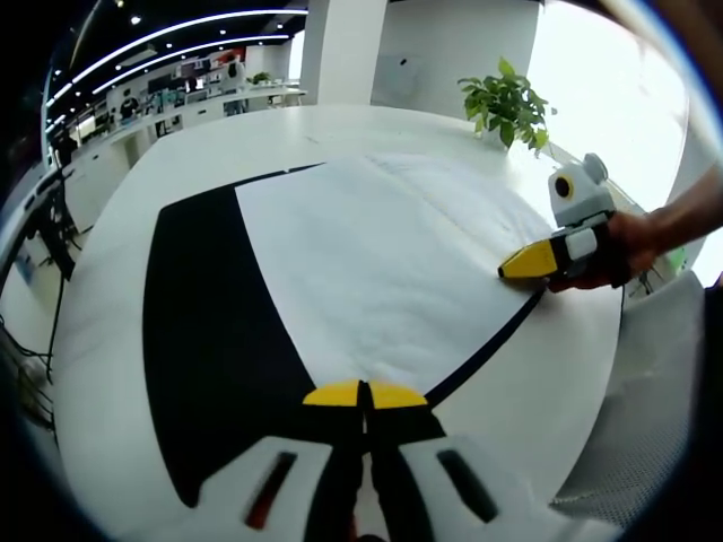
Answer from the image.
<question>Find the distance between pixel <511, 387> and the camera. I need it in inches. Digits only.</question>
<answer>4.9</answer>
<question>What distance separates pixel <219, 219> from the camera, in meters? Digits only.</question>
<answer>0.209</answer>
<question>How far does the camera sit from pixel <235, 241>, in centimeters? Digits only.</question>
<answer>19.0</answer>
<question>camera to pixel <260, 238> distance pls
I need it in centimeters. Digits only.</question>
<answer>19.4</answer>
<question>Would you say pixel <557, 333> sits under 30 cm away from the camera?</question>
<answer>yes</answer>
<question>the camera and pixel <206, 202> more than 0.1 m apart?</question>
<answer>yes</answer>
